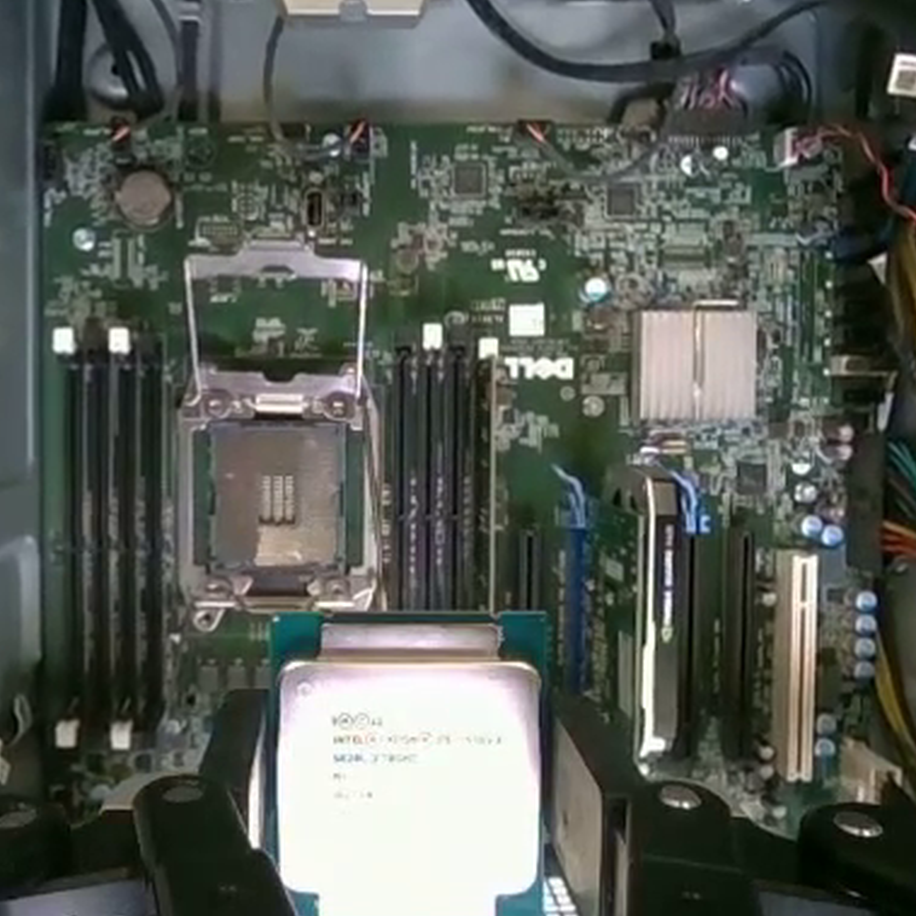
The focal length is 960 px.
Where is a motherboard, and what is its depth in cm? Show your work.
Position in the image: (438, 370)
Edges: (41, 459), (850, 481)
Size in pixels = √((850 - 41)² + (481 - 459)²) = 809 px
Physical size ≈ 31.1 cm
Depth = focal length × physical size / size in pixels = 960 × 31.1 / 809 = 36.9 cm
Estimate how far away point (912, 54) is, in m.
0.321
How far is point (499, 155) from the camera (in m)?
0.361
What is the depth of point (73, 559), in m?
0.363
